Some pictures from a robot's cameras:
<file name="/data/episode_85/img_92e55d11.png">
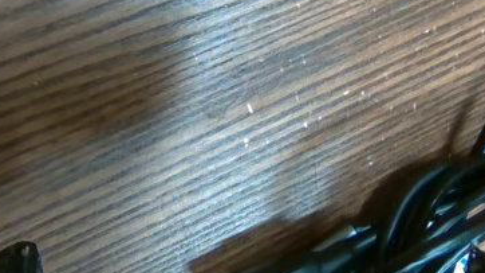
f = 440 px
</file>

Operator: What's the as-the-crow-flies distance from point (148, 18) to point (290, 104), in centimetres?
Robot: Approx. 5.0 centimetres
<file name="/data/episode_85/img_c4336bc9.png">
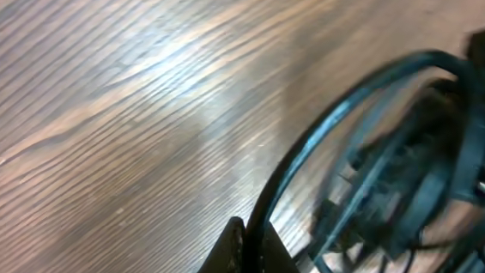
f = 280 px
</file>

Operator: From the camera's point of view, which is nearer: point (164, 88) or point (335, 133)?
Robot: Point (164, 88)
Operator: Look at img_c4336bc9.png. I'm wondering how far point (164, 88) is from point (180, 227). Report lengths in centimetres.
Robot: Approx. 11.8 centimetres
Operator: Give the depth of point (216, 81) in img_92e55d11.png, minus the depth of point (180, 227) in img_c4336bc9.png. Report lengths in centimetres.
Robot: -11.3 centimetres
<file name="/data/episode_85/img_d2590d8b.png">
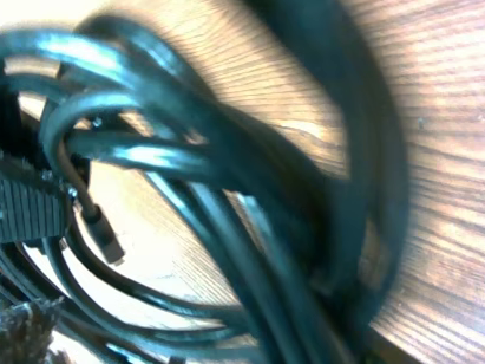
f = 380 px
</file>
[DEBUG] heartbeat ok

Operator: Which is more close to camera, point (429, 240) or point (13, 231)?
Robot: Point (13, 231)
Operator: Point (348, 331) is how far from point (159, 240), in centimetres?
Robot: Approx. 33.6 centimetres
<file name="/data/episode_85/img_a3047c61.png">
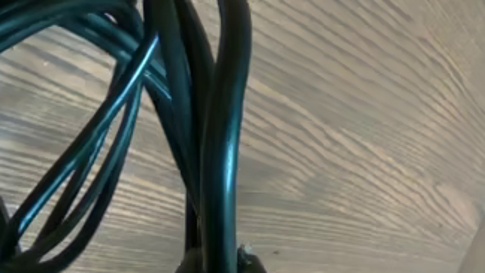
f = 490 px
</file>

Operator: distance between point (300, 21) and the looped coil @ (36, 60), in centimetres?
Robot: Approx. 18.7 centimetres
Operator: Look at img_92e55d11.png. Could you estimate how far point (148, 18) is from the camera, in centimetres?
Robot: Approx. 11.8 centimetres
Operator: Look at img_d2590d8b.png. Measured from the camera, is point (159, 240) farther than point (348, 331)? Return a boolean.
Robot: True
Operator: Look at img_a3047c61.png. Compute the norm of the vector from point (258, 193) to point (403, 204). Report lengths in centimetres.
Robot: Approx. 26.9 centimetres
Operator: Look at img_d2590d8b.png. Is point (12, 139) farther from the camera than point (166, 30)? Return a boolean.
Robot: False
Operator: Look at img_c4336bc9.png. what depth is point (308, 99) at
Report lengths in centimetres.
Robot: Approx. 26.4 centimetres
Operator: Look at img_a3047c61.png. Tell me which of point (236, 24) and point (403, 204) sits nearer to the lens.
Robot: Point (236, 24)
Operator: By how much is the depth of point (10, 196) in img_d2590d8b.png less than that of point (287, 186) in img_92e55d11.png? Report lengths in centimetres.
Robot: 6.3 centimetres
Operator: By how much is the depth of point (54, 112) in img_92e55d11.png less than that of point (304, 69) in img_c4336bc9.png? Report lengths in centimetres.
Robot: 14.3 centimetres
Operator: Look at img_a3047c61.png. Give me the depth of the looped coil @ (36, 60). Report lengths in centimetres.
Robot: Approx. 22.5 centimetres
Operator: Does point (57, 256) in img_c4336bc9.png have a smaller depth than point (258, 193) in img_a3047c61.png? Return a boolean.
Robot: True
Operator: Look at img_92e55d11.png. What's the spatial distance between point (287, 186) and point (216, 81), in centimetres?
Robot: Approx. 4.2 centimetres
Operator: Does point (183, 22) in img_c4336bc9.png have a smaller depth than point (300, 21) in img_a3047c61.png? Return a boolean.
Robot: True
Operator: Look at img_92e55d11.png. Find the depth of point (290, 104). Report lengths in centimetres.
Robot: Approx. 13.6 centimetres
